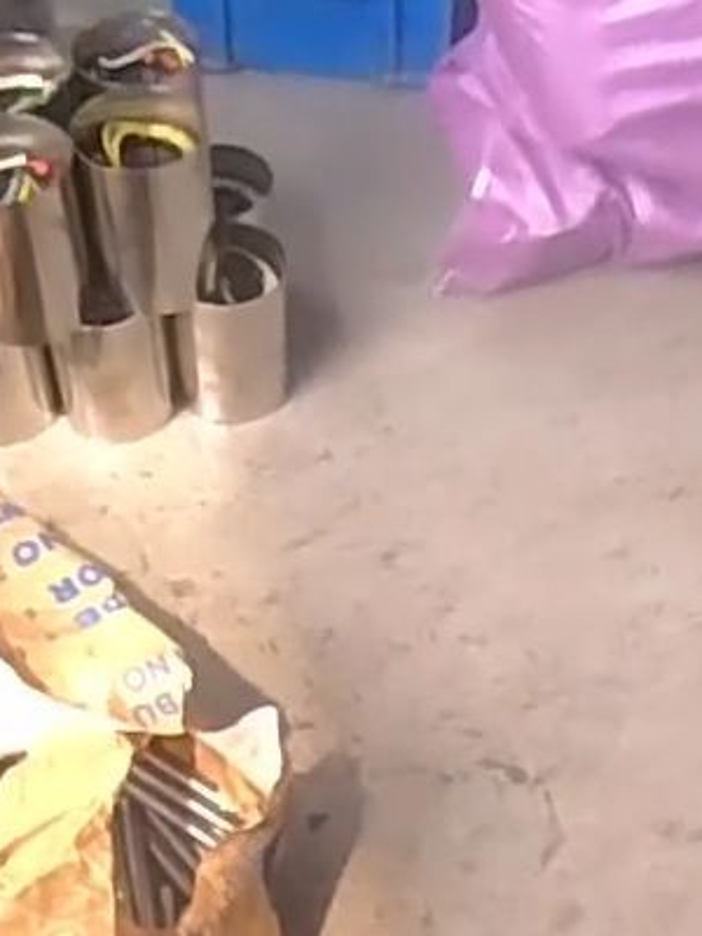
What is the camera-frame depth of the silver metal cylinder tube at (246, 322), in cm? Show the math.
Edge pixels: (237, 221), (241, 424)
Physical size across the view: about 15.5 cm
Apparent size = sqrt((241 - 237)^2 + (424 - 221)^2) = 203 px
Focal length: about 1440 px
Depth = focal length * physical size / apparent size = 1440 * 15.5 / 203 = 110.0 cm
